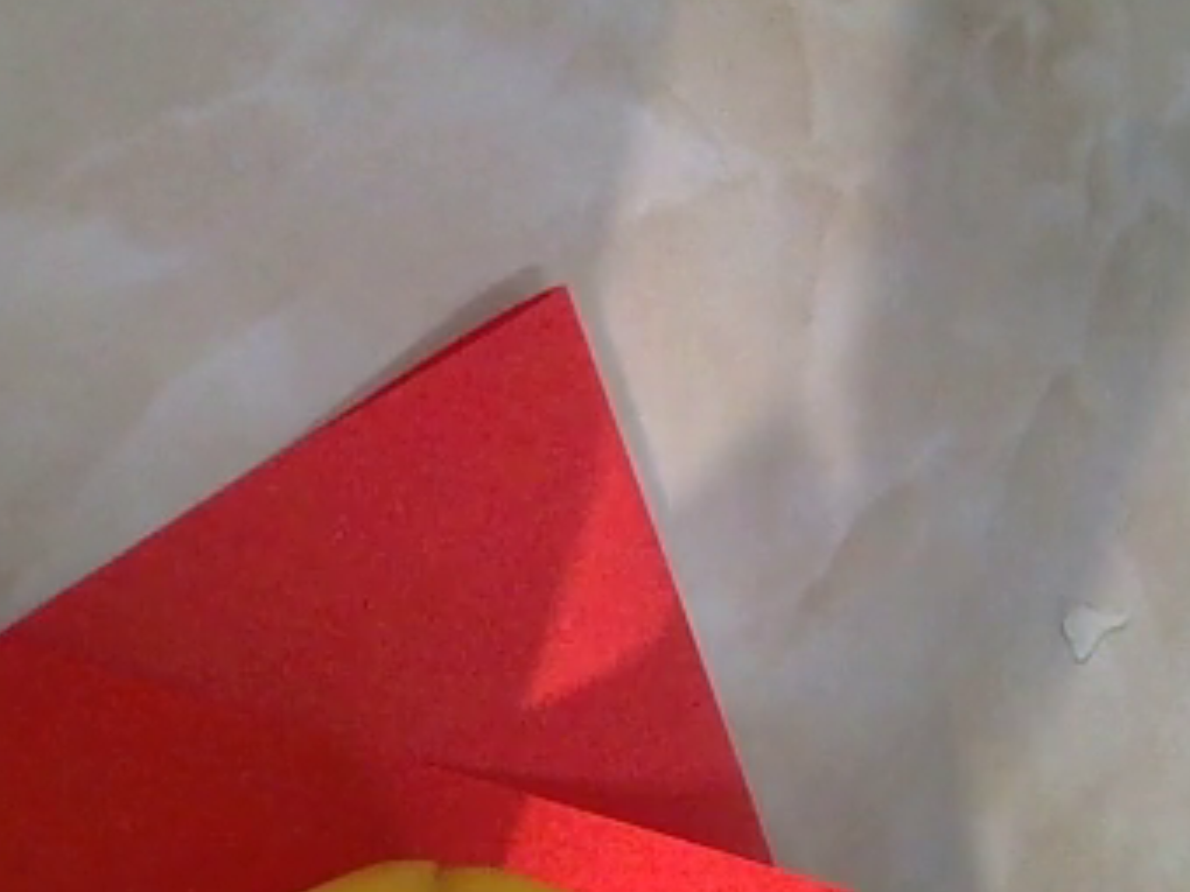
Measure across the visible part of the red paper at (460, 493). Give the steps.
True size ≈ 3.3 cm
Opposite edges: (387, 749), (512, 312)
Size in the image = √((512 − 387)² + (749 − 312)²) = 455 px
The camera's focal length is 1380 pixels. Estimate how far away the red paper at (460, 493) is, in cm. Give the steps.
Depth = focal length × true size / size in the image = 1380 × 3.3 / 455 = 10.0 cm
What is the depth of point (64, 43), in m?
0.082
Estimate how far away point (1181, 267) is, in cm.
18.0
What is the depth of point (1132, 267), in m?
0.171
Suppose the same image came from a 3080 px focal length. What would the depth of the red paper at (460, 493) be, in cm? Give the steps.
Depth = focal length × true size / size in the image = 3080 × 3.3 / 455 = 22.3 cm
